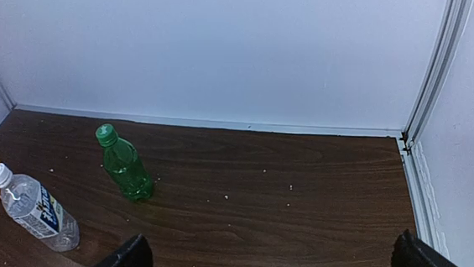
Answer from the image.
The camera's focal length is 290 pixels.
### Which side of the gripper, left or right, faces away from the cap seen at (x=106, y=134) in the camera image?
right

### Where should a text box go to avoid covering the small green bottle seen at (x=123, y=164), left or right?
right

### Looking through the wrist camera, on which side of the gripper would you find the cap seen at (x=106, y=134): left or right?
left

